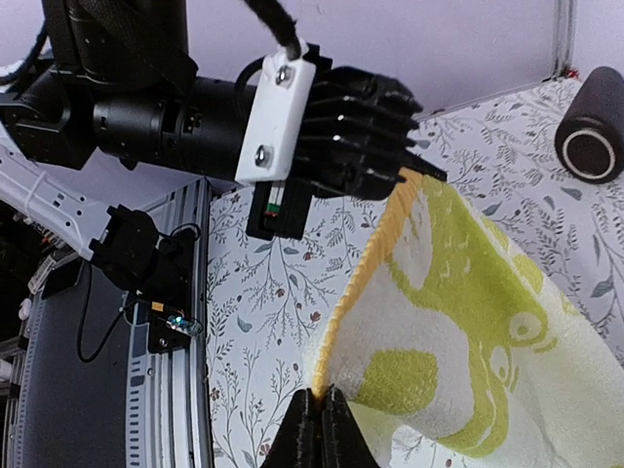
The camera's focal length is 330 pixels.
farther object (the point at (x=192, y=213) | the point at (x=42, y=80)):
The point at (x=192, y=213)
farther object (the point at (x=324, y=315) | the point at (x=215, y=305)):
The point at (x=215, y=305)
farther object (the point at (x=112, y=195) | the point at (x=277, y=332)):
The point at (x=112, y=195)
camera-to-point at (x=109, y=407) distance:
36.9 centimeters
